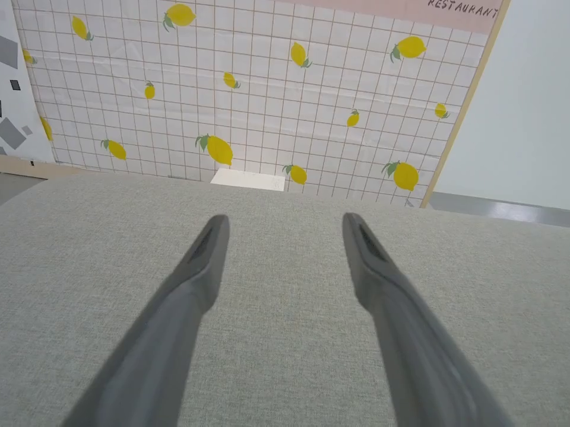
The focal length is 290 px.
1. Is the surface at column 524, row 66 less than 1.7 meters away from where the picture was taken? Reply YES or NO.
YES
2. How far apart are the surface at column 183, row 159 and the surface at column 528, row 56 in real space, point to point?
1.105 meters
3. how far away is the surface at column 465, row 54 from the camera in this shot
0.715 meters
